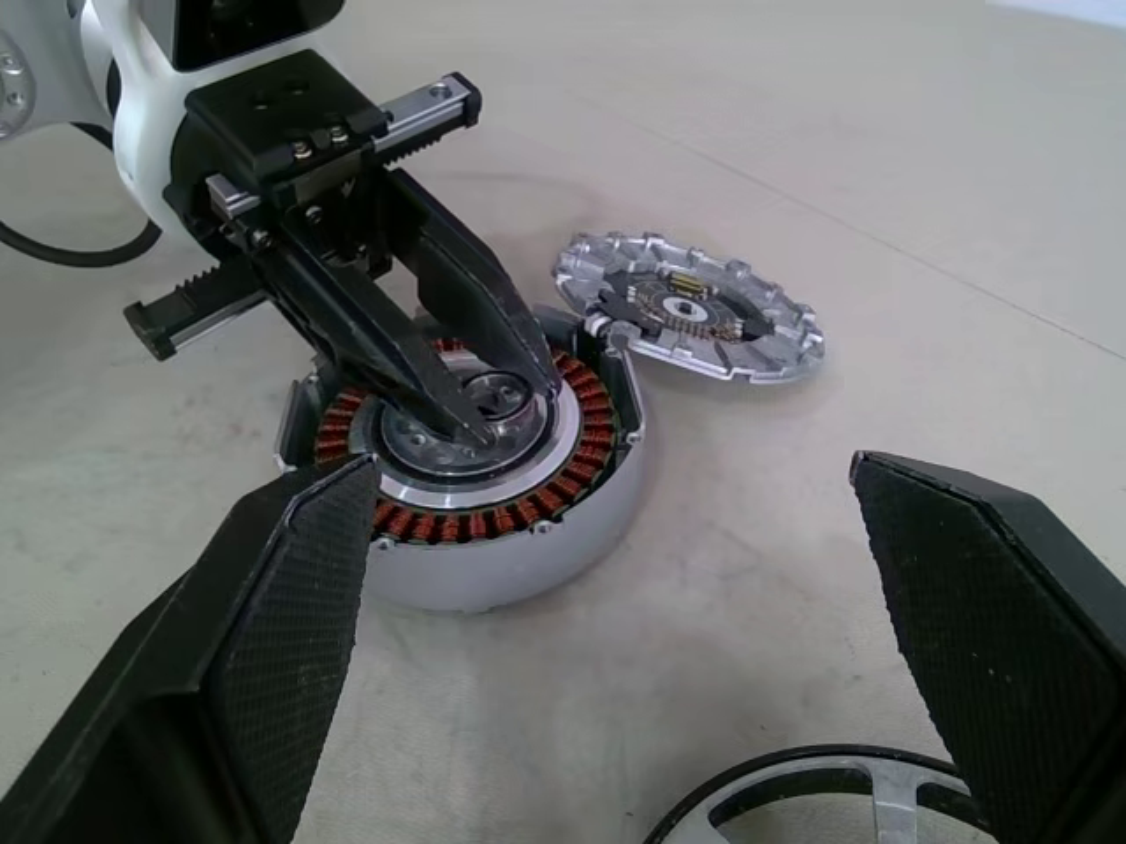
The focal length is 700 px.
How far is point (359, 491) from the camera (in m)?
0.093
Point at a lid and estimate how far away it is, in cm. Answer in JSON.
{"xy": [690, 308], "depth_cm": 23.4}
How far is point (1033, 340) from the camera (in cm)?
23.6
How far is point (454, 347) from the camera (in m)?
0.196
